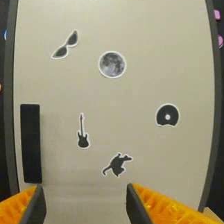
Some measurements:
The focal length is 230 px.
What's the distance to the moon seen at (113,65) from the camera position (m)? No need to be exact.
Roughly 0.38 m.

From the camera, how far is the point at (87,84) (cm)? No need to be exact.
The point at (87,84) sits about 38 cm away.

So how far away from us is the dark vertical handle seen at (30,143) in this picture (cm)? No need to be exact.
I'd estimate 35 cm.

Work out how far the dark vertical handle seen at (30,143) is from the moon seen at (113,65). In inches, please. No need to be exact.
The distance is about 8 in.

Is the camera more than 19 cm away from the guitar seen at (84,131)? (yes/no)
yes

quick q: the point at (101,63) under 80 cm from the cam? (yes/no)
yes

